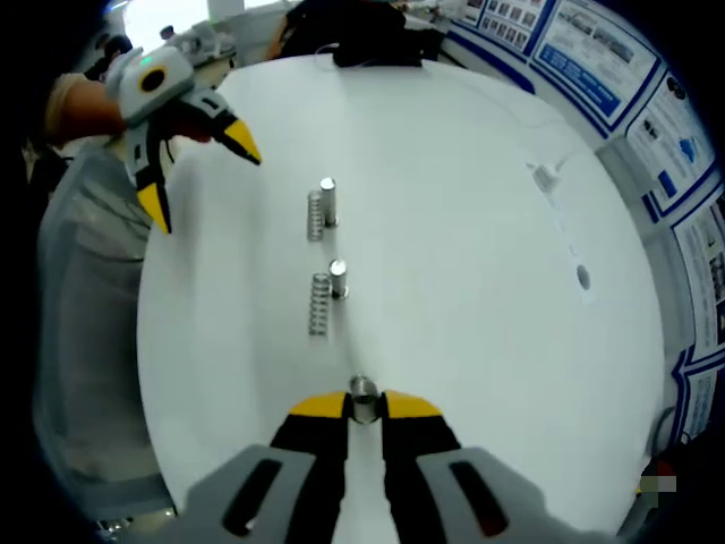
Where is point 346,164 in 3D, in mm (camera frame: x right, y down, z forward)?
(-24, -137, 261)

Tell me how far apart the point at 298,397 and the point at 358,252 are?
5.55 inches

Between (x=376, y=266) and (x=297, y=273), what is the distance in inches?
2.87

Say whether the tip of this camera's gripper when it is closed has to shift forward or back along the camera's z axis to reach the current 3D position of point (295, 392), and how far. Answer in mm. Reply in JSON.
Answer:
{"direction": "forward", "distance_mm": 50}

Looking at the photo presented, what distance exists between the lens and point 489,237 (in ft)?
0.81

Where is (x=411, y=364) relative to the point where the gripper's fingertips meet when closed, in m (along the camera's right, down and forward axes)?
(0.035, 0.011, 0.068)

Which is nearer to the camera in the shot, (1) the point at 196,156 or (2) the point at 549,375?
(2) the point at 549,375

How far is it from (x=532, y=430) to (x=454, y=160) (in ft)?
1.17

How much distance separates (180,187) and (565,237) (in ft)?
1.86

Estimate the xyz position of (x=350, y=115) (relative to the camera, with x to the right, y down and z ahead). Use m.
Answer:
(-0.024, -0.251, 0.301)

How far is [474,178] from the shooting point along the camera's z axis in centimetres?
27.8

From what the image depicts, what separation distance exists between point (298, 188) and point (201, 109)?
14.2 centimetres

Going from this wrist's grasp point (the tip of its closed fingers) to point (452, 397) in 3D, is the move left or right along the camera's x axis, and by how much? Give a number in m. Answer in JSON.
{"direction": "right", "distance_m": 0.073}

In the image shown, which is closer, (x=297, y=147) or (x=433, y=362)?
(x=433, y=362)

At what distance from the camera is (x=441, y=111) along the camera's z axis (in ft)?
1.10

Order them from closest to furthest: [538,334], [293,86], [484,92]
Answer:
[538,334]
[293,86]
[484,92]

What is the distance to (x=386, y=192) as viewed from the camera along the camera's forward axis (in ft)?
0.82

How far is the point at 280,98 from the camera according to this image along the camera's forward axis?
12.34 inches

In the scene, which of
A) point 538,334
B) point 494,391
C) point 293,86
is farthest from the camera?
point 293,86

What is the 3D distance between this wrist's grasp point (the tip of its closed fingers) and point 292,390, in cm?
8.8

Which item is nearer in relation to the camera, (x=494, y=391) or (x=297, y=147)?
(x=494, y=391)

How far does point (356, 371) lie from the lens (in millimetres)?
187

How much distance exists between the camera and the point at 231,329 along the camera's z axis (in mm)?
186

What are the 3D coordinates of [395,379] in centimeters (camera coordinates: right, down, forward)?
(2.5, 8.4, 18.8)

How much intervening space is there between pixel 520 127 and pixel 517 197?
0.906 ft

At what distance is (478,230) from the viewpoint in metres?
0.25

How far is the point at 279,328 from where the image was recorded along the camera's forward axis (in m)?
0.19
